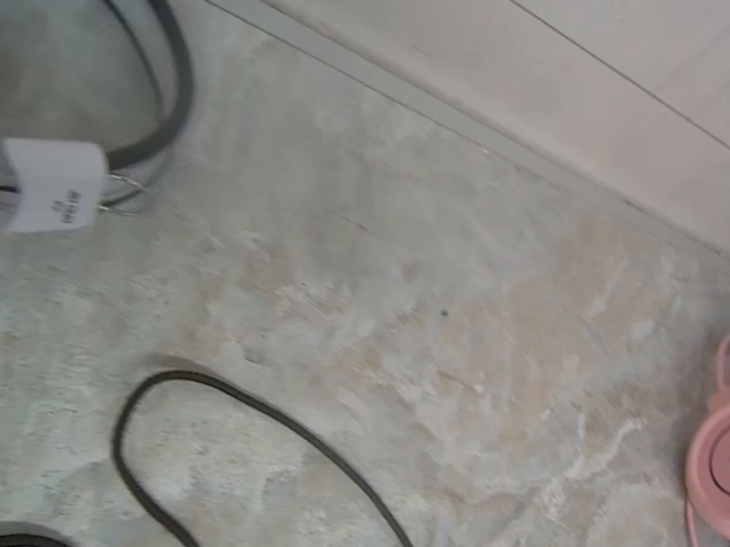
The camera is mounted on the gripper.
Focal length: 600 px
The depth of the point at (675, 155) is 48.0 cm.
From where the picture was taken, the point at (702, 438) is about 40.3 cm away.
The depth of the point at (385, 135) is 40.9 cm.
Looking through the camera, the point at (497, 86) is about 45.6 cm away.
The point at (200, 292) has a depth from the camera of 32.0 cm.
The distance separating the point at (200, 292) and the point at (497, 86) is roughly 26.4 cm.
